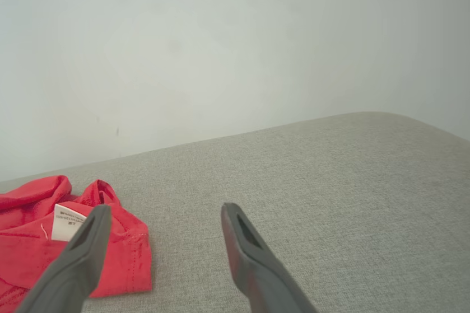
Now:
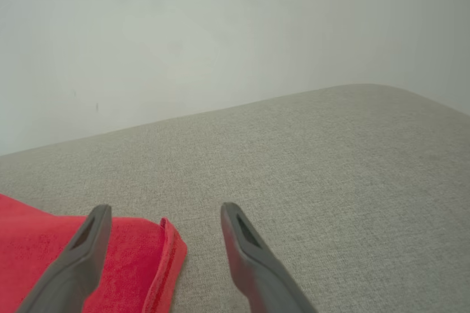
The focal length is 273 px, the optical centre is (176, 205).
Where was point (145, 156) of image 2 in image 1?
[166, 179]
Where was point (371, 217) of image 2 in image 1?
[377, 238]
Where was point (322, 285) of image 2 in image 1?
[332, 299]
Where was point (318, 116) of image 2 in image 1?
[327, 144]
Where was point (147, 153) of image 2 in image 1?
[168, 176]
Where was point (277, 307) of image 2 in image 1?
on the gripper
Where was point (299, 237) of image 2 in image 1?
[311, 255]
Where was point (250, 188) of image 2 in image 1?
[265, 210]
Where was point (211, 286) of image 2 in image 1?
[231, 299]
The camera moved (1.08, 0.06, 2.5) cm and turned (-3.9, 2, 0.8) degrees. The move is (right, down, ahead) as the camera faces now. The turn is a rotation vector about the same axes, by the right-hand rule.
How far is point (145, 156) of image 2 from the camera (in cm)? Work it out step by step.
Same point in image 1: (166, 179)
Lens distortion: small
With the camera's turn undone = (166, 179) rotated by (3.9, -2, -0.8) degrees = (156, 160)
Shift in x = 156 − 145 = 11 px
Pixels from centre = 156 − 176 = -20 px
Depth = (focal length × move right − pixels from centre × move ahead) / shift = (273 × 1.08 − (-20) × 2.5) / 11 = (294.84 − (-50)) / 11 = 344.84 / 11 = 31.3 cm
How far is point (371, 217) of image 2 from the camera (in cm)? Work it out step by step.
Same point in image 1: (377, 238)
Lens distortion: small
With the camera's turn undone = (377, 238) rotated by (3.9, -2, -0.8) degrees = (362, 216)
Shift in x = 362 − 371 = -9 px, too small to triangulate
Depth by eye ≈ 19.1 cm
